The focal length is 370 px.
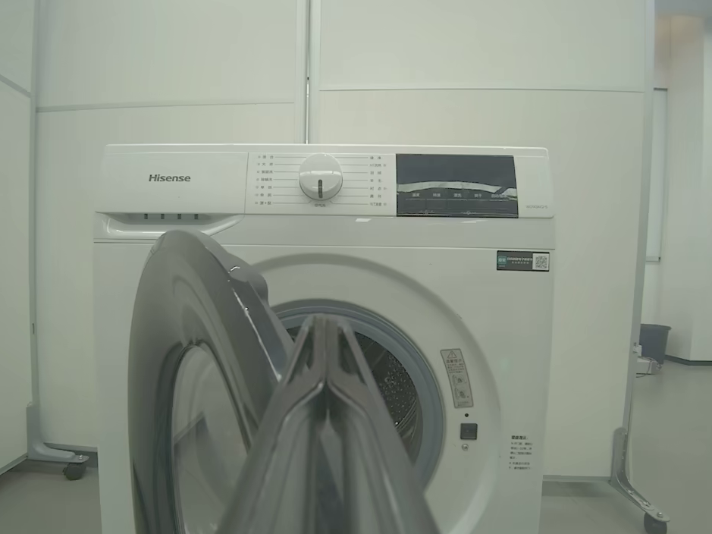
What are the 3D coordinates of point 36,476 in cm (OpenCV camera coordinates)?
(-95.6, 63.0, 95.8)

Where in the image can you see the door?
(189, 390)

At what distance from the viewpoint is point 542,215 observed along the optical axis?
1.538ft

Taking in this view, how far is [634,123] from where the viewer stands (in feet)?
3.445

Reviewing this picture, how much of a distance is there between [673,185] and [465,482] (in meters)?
3.331

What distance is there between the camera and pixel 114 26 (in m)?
0.976

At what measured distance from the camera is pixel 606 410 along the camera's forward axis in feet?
3.585

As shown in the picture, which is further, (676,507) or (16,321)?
(676,507)

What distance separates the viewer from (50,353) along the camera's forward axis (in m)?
0.996

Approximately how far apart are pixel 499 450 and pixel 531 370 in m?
0.107

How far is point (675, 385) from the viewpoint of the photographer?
2.333 meters

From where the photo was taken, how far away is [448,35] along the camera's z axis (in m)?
1.025

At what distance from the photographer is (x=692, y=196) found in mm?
2743

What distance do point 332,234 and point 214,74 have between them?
2.667 ft

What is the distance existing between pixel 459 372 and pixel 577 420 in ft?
2.817

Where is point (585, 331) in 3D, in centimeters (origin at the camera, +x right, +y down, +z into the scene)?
(64.3, 18.4, 107.8)

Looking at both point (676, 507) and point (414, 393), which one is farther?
point (676, 507)
